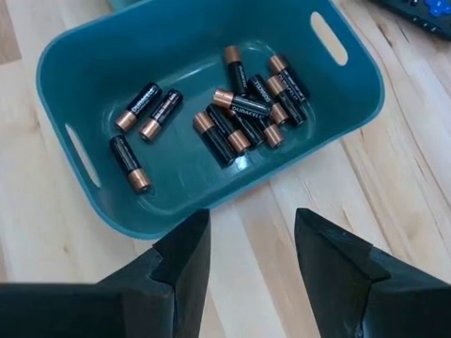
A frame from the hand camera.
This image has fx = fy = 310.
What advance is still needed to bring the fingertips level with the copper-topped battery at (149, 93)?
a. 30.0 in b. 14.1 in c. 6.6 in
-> c.
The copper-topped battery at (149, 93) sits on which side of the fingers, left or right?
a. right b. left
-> b.
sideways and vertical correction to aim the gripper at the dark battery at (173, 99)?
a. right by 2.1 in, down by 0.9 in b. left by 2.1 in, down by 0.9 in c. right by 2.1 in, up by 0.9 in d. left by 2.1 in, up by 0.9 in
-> d.
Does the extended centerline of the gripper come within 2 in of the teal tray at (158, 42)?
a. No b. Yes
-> a.
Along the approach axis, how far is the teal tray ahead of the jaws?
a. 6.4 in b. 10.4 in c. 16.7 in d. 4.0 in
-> a.
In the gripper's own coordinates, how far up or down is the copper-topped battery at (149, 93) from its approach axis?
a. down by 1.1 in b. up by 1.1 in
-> b.
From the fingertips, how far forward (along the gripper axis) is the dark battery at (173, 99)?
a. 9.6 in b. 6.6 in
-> b.
